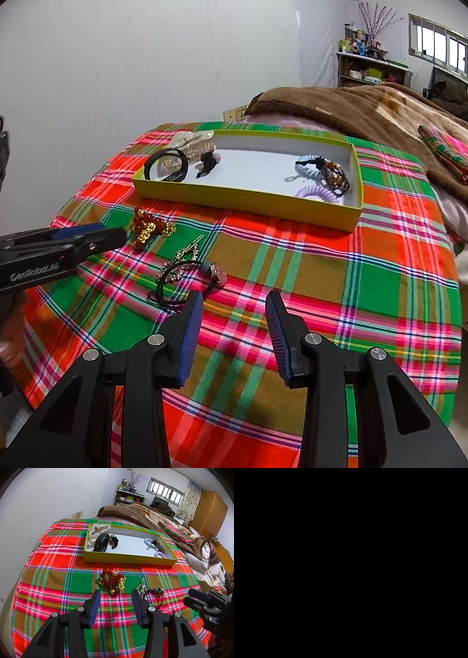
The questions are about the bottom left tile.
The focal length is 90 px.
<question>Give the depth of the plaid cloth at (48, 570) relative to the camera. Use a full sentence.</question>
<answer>From where the picture was taken, the plaid cloth at (48, 570) is about 15.8 centimetres away.</answer>
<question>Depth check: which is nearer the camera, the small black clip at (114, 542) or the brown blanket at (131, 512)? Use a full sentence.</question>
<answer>Depth-wise, of the small black clip at (114, 542) and the brown blanket at (131, 512), the nearer is the small black clip.</answer>
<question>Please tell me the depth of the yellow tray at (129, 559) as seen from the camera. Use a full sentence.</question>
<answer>The yellow tray at (129, 559) has a depth from the camera of 20.7 centimetres.</answer>
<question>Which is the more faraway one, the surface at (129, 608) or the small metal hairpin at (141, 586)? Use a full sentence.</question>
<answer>Of the pair the surface at (129, 608) and the small metal hairpin at (141, 586), the one farther out is the small metal hairpin at (141, 586).</answer>
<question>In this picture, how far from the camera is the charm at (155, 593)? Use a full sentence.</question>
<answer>The range from the camera to the charm at (155, 593) is 18.1 centimetres.</answer>
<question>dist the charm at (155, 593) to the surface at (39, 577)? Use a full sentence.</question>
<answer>Between the charm at (155, 593) and the surface at (39, 577), the distance is 25.8 centimetres.</answer>
